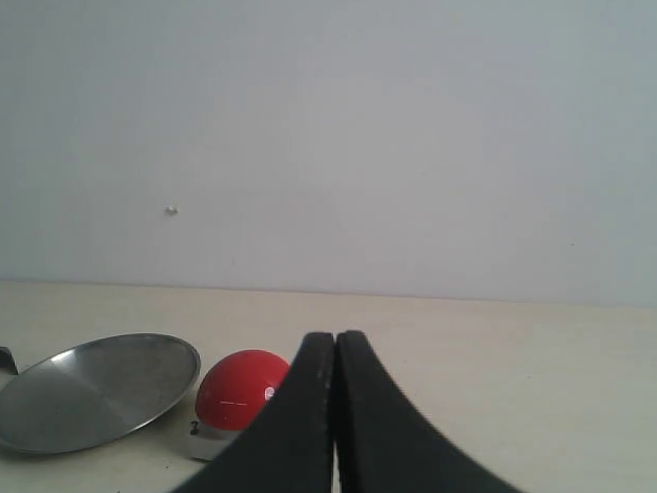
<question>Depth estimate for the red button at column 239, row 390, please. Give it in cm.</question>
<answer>44.7 centimetres</answer>
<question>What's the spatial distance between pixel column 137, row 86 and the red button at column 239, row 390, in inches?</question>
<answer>19.1 inches</answer>
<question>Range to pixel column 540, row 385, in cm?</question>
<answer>52.6 centimetres</answer>
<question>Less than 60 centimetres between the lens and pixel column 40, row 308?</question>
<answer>No</answer>
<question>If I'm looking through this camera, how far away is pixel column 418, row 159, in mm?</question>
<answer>667 millimetres</answer>
